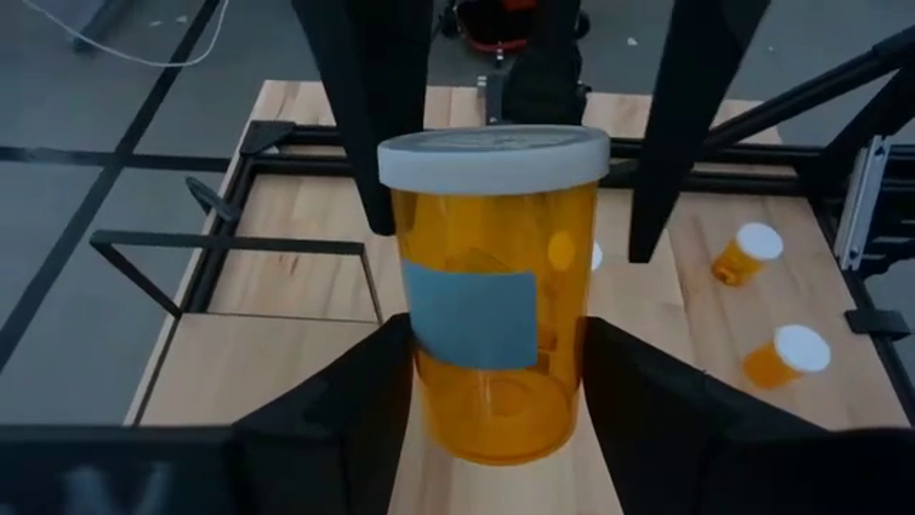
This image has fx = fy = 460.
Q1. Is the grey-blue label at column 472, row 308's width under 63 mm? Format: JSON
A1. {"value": true}

